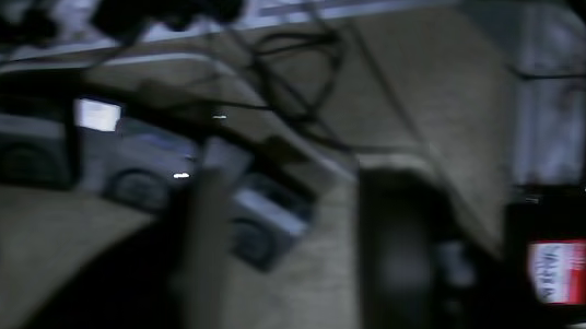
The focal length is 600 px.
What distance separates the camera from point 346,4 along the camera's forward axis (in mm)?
542

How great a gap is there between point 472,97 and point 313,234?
0.765ft

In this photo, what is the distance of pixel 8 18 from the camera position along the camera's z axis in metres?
0.508

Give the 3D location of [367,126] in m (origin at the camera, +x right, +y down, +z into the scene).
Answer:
(0.081, -0.040, 0.644)

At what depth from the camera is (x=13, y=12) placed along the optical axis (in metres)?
0.508

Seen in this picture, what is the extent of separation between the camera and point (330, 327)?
738 mm

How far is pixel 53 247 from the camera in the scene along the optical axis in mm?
683

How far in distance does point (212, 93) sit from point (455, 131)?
0.858 ft

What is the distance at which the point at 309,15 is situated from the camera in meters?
0.544

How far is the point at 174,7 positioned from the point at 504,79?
0.340m

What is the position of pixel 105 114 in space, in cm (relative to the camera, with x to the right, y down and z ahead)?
(-18.9, -5.0, 60.9)

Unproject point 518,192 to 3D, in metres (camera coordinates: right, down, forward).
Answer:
(0.232, 0.030, 0.607)

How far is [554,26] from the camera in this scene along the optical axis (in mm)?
535

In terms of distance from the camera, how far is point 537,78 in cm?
56.2

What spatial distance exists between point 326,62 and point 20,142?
0.321 metres

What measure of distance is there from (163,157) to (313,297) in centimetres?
25.7

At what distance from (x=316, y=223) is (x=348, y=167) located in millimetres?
78

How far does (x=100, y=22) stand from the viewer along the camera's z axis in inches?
19.30
